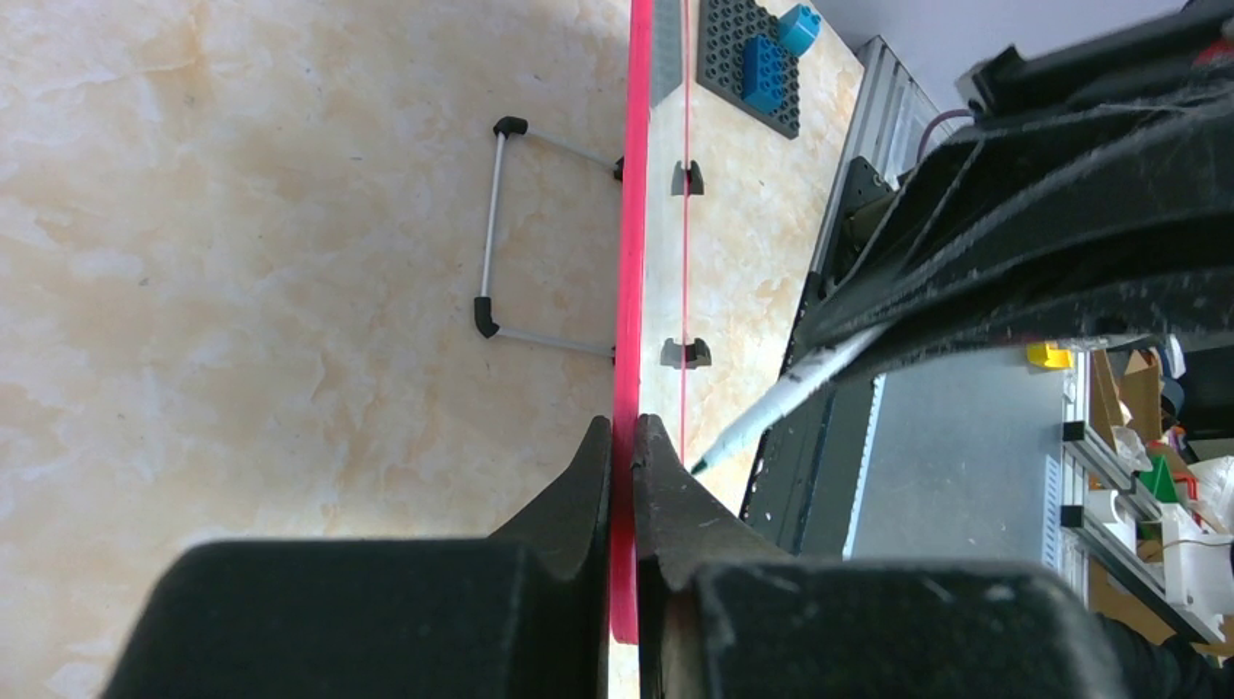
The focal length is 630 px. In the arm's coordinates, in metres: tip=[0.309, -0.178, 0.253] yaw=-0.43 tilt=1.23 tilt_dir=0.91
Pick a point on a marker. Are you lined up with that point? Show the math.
Marker: at (824, 363)
Where the gripper would land if lowered vertically: (390, 493)
Error right in the image ≈ 0.077 m
Error up in the image ≈ 0.030 m
Image right, in the arm's axes = (cos(yaw), sin(yaw)) = (cos(-0.43), sin(-0.43)) = (0.909, -0.417)
Image up, in the arm's axes = (-sin(yaw), cos(yaw)) = (0.417, 0.909)
Move = error right × image right + error up × image up = 0.077 × (0.909, -0.417) + 0.030 × (0.417, 0.909) = (0.083, -0.005) m
New position = tip + move = (0.309, -0.178) + (0.083, -0.005) = (0.392, -0.183) m
Distance to move = √(0.083² + (-0.005)²) = 0.083 m
Lined up (within 0.02 m)? 0.083 ≥ 0.02, so no
